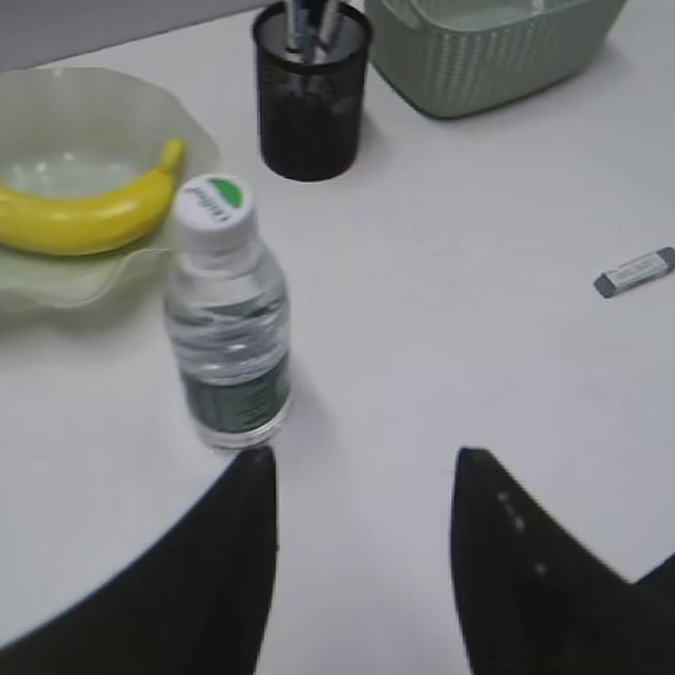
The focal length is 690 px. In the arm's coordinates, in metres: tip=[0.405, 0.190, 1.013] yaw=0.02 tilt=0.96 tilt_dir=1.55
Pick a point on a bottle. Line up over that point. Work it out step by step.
Bottle: pixel (228, 298)
Where the gripper would land: below the image
Offset right in the image ~ -0.045 m
Offset up in the image ~ 0.127 m
Image right, in the arm's axes = (cos(yaw), sin(yaw)) = (cos(0.02), sin(0.02)) = (1.000, 0.020)
Image up, in the arm's axes = (-sin(yaw), cos(yaw)) = (-0.020, 1.000)
Move = offset right * image right + offset up * image up = -0.045 * (1.000, 0.020) + 0.127 * (-0.020, 1.000) = (-0.048, 0.126) m
New position = tip + move = (0.405, 0.190) + (-0.048, 0.126) = (0.357, 0.316) m
Length of the move = sqrt((-0.048)**2 + 0.126**2) = 0.135 m
Lined up already (within 0.02 m)? 0.135 >= 0.02, so no
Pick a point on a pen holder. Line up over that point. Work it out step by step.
Pen holder: pixel (310, 94)
Where the gripper would land: below the image
Offset right in the image ~ -0.019 m
Offset up in the image ~ 0.338 m
Image right, in the arm's axes = (cos(yaw), sin(yaw)) = (cos(0.02), sin(0.02)) = (1.000, 0.020)
Image up, in the arm's axes = (-sin(yaw), cos(yaw)) = (-0.020, 1.000)
Move = offset right * image right + offset up * image up = -0.019 * (1.000, 0.020) + 0.338 * (-0.020, 1.000) = (-0.026, 0.338) m
New position = tip + move = (0.405, 0.190) + (-0.026, 0.338) = (0.379, 0.528) m
Length of the move = sqrt((-0.026)**2 + 0.338**2) = 0.339 m
Lined up already (within 0.02 m)? 0.339 >= 0.02, so no
